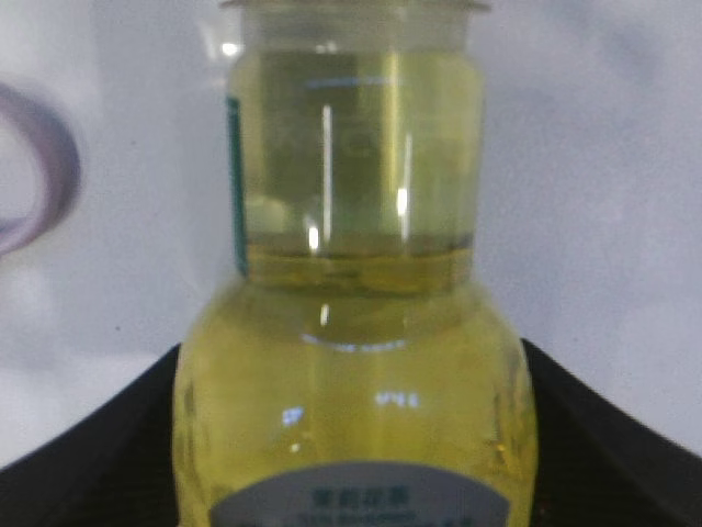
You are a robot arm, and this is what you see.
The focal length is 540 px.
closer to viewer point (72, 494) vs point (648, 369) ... point (72, 494)
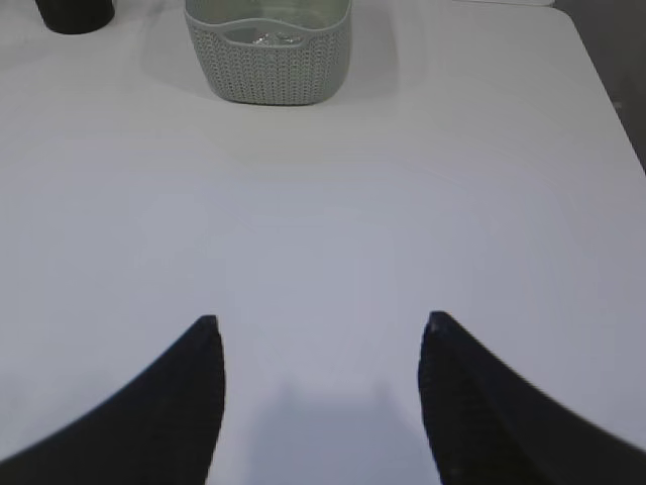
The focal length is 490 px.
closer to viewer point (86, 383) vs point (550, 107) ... point (86, 383)
